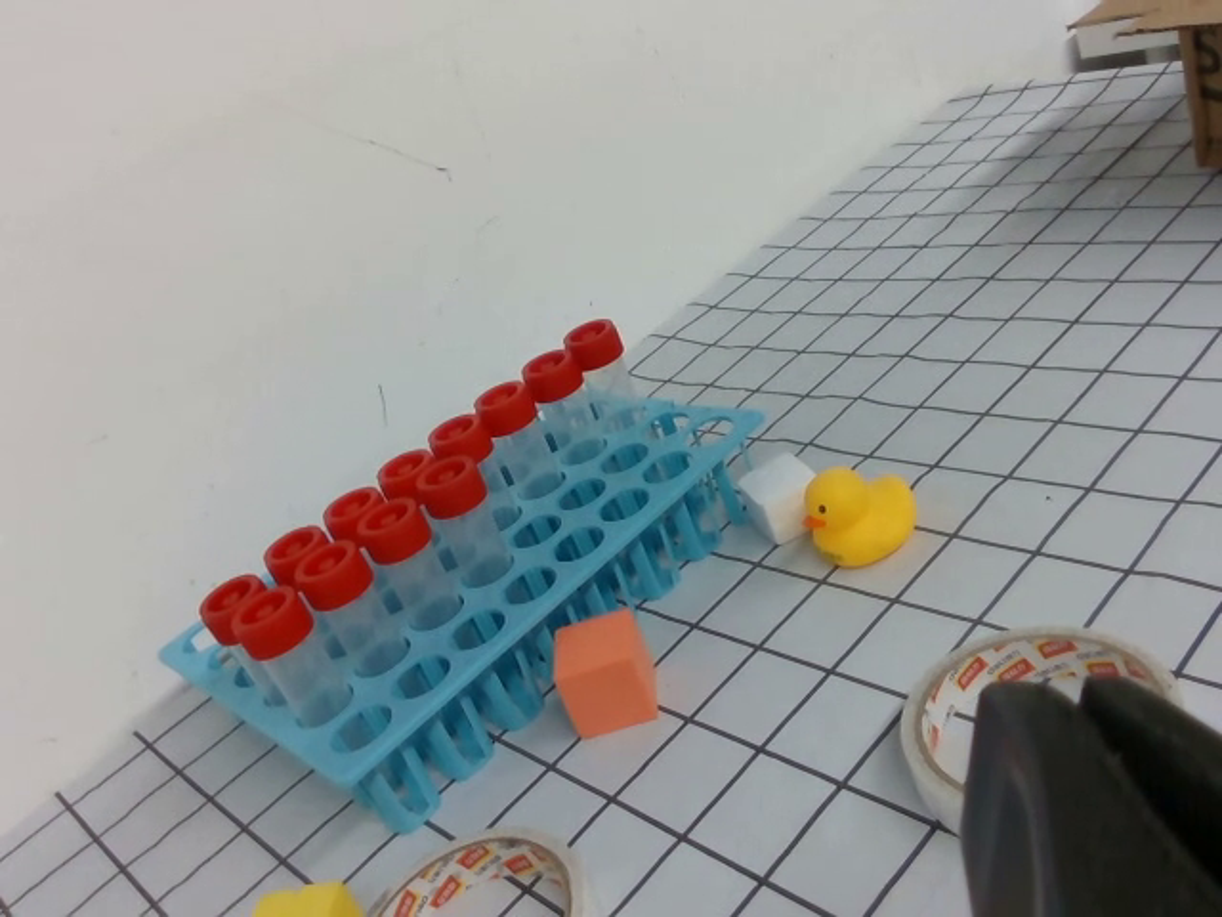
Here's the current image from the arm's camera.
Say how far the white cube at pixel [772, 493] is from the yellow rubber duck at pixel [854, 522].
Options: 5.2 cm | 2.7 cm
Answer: 5.2 cm
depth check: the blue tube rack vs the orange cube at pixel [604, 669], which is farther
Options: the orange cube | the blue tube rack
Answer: the blue tube rack
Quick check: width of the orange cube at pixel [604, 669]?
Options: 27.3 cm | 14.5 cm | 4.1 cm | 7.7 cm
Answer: 4.1 cm
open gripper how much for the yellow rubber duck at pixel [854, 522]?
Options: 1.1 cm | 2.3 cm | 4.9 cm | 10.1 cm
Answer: 4.9 cm
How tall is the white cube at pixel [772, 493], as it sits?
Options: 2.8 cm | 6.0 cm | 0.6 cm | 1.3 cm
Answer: 2.8 cm
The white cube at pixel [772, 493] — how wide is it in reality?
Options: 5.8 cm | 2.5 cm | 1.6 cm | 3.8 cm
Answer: 3.8 cm
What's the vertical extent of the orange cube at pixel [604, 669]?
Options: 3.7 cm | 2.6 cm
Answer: 3.7 cm
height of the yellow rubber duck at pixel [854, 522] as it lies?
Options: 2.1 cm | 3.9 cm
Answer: 3.9 cm
